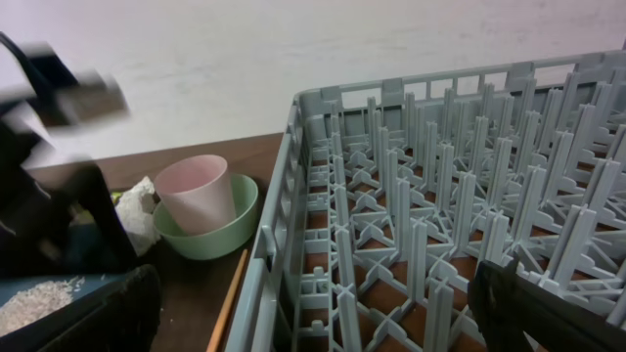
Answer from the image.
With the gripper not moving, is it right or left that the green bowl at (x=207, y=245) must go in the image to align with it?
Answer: right
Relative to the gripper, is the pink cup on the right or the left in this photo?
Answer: left
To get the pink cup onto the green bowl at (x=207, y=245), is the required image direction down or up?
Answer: down
